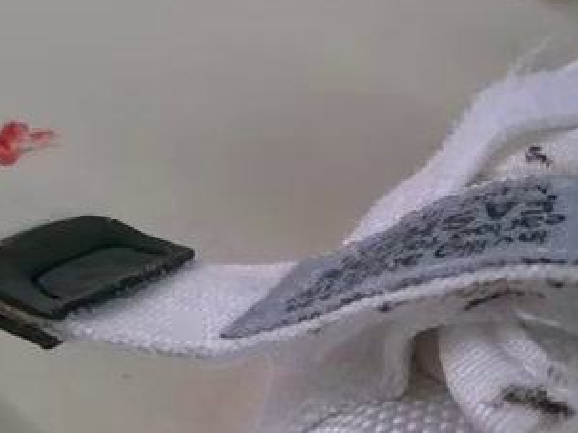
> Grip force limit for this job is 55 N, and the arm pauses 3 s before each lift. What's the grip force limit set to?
55 N
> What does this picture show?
A close-up of a white webbing strap with a black tip and a printed grey label, against a pale background.
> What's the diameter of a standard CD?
12 cm
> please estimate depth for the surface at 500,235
0.060 m.
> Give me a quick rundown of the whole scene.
A white woven strap with a black end piece runs across a plain, pale surface. A grey label with dark printing lies along the strap, and more white fabric with dark marks is bunched up at the right. There's also a small red mark at the left edge.
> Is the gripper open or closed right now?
Can't tell, no gripper clearly visible
